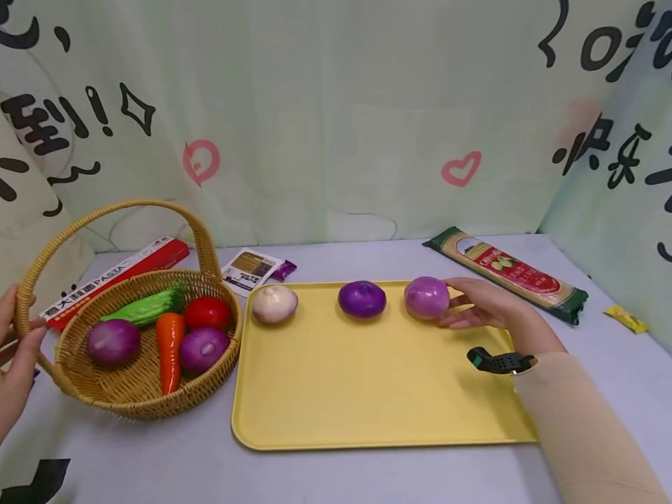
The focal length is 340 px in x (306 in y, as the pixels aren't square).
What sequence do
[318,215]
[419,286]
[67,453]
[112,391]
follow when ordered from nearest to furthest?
[67,453]
[112,391]
[419,286]
[318,215]

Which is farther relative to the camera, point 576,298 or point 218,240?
point 218,240

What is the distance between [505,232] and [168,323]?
736mm

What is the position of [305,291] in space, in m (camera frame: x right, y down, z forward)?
(-0.056, 0.080, 0.626)

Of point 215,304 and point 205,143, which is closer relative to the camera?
point 215,304

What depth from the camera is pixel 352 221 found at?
0.730 metres

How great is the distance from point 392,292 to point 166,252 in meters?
0.460

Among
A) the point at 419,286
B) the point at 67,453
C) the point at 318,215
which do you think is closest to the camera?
the point at 67,453

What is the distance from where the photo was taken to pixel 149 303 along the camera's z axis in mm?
535

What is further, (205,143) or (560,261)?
(560,261)

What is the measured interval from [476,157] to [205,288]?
56.5cm

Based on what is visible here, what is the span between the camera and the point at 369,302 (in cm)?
56.6

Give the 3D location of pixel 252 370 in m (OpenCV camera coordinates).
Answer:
(-0.124, 0.194, 0.492)

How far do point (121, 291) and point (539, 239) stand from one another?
85.8 centimetres

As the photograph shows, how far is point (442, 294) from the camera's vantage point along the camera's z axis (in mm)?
573

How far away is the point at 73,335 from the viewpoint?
18.16 inches

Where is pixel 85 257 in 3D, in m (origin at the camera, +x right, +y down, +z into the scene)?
(-0.503, 0.011, 0.640)

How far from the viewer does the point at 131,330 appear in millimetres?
484

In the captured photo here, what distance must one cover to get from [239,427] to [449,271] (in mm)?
472

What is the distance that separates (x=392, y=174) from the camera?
66.4cm

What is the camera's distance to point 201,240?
494mm

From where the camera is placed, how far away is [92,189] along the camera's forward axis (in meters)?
0.624

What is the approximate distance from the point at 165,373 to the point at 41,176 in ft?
1.404
